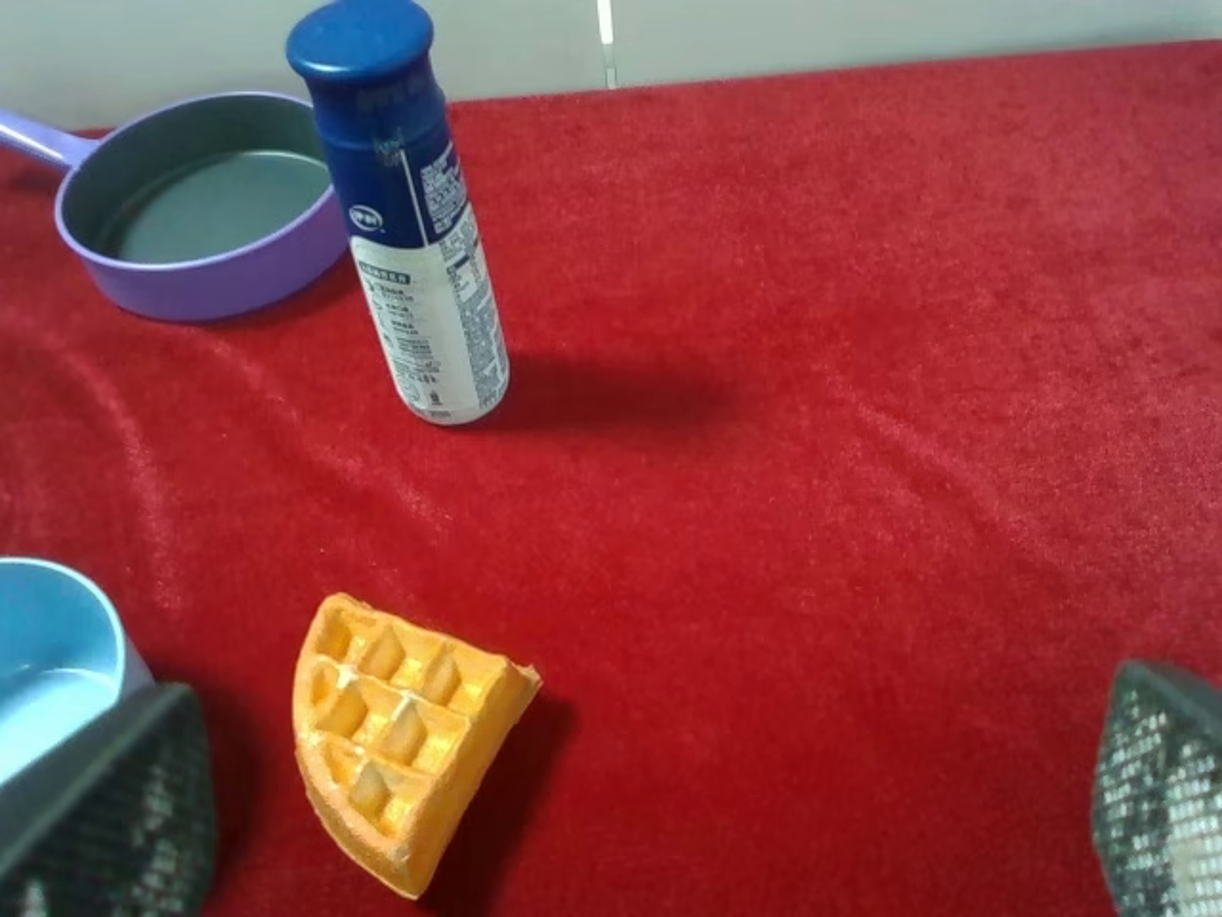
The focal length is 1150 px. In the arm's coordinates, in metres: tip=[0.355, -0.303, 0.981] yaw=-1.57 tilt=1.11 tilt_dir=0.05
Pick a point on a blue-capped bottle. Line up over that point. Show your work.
Blue-capped bottle: pixel (358, 52)
Spot straight below the gripper: below the image
Gap right in the image ≈ -0.092 m
Gap up in the image ≈ 0.291 m
Image right, in the arm's axes = (cos(yaw), sin(yaw)) = (cos(-1.57), sin(-1.57)) = (0.001, -1.000)
Image up, in the arm's axes = (-sin(yaw), cos(yaw)) = (1.000, 0.001)
Move = gap right × image right + gap up × image up = -0.092 × (0.001, -1.000) + 0.291 × (1.000, 0.001) = (0.291, 0.092) m
New position = tip + move = (0.355, -0.303) + (0.291, 0.092) = (0.646, -0.211) m
Length of the move = √(0.291² + 0.092²) = 0.305 m
Lined up before the move (within 0.02 m)? 0.305 ≥ 0.02, so no
